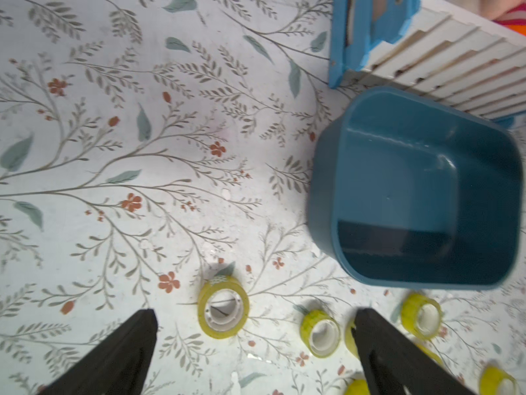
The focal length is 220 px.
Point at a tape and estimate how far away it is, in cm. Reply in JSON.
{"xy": [223, 299], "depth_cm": 22.1}
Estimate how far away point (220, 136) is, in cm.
22.0
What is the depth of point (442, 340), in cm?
29.8
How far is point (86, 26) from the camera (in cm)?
18.9
